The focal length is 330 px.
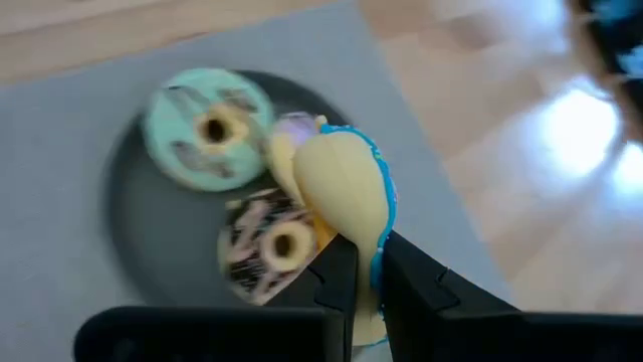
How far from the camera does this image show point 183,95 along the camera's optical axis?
0.660 feet

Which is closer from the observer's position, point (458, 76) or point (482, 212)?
point (482, 212)

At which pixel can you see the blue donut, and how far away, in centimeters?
(351, 186), 9.2 centimeters

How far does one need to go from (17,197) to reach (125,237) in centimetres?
6.6

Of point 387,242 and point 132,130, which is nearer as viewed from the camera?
point 387,242

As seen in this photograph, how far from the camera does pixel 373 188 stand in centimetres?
9.3

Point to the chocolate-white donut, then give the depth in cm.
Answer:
(267, 246), 21.5 cm

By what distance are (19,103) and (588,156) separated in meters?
0.599

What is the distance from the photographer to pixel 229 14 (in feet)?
0.904

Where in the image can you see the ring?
(367, 241)

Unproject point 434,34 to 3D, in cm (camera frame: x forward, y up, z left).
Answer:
(37.0, 17.1, -12.6)

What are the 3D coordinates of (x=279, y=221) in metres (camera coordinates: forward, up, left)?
(0.221, -0.025, 0.030)

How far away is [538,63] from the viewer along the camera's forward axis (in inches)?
17.19

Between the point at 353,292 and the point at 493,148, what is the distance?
35.5 centimetres

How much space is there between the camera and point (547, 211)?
0.380 meters

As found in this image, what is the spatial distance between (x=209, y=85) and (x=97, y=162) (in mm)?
91

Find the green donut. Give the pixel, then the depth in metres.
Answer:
(205,127), 0.212 metres

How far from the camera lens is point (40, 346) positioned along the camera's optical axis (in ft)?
0.606

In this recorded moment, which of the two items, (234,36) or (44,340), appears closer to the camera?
(44,340)

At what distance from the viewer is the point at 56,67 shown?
0.712 ft

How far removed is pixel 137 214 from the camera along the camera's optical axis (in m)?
0.209
